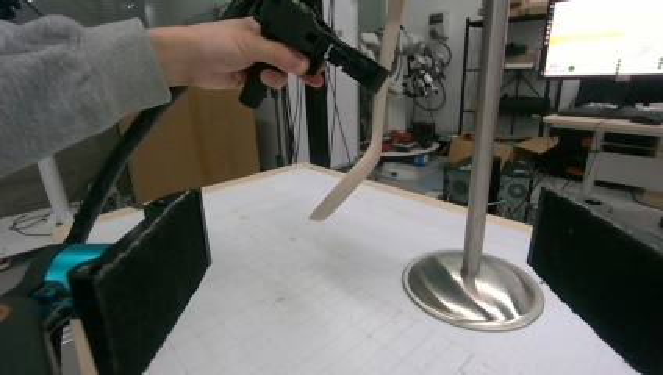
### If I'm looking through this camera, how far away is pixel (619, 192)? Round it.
Around 2.27 metres

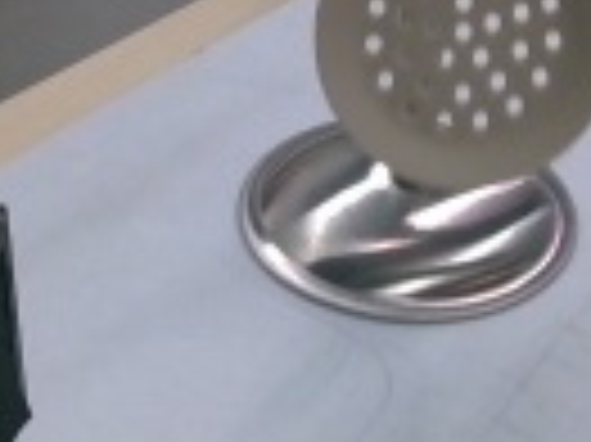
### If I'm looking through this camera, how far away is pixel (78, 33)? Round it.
Around 1.92 metres

